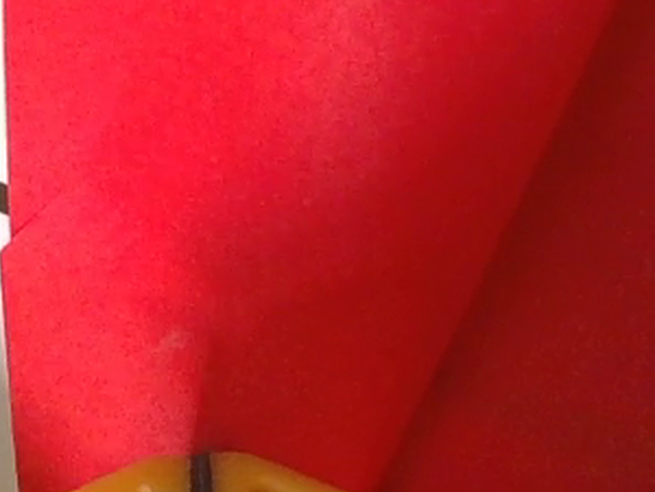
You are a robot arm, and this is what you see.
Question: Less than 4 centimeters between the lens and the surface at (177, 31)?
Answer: no

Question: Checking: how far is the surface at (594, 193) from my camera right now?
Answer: roughly 7 centimeters

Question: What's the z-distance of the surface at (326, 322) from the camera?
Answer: roughly 8 centimeters

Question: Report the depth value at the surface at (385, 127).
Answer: roughly 7 centimeters

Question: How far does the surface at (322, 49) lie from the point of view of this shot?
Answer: roughly 7 centimeters

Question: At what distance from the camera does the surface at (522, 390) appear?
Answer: roughly 8 centimeters

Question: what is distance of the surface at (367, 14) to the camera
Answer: roughly 7 centimeters

